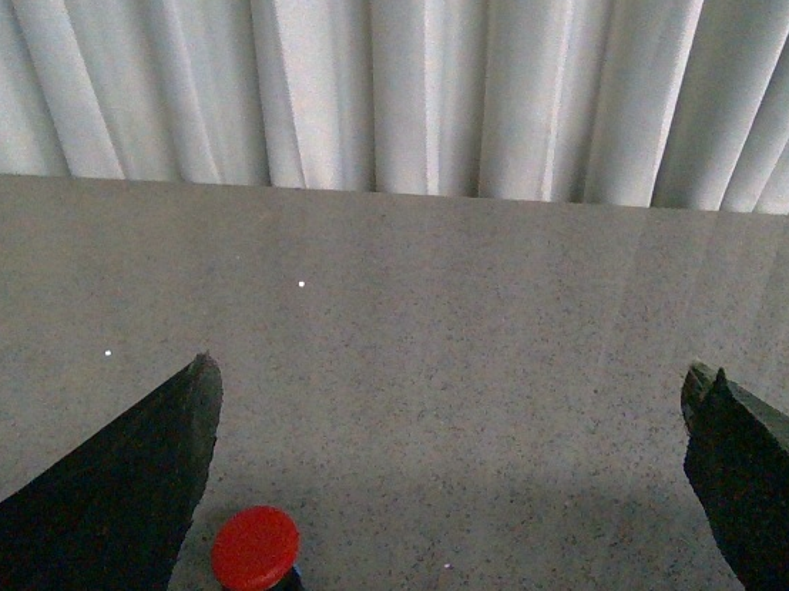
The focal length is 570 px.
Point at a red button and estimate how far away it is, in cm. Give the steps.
Pixel: (255, 550)
Endpoints: (211, 548), (299, 548)
Size in pixels = 299 - 211 = 88 px
True size: about 3.8 cm
Depth = focal length * true size / size in pixels = 570 * 3.8 / 88 = 24.6 cm
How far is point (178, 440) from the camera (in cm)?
8.3
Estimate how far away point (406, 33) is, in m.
0.587
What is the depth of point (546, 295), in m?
0.527
